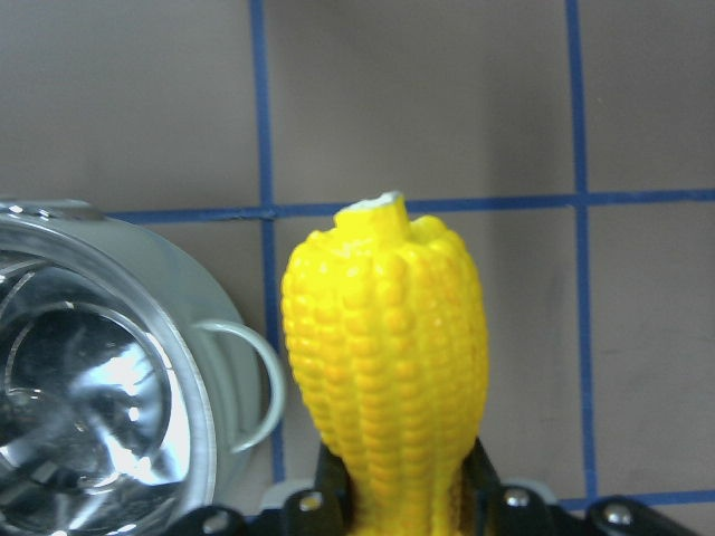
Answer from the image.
Of the spot at pixel [685, 144] and the spot at pixel [162, 334], the one sitting further away is the spot at pixel [685, 144].
Looking through the camera, the spot at pixel [575, 27] is about 39 centimetres away.
Of the spot at pixel [337, 269] and the spot at pixel [542, 326], the one farther from the camera is the spot at pixel [542, 326].
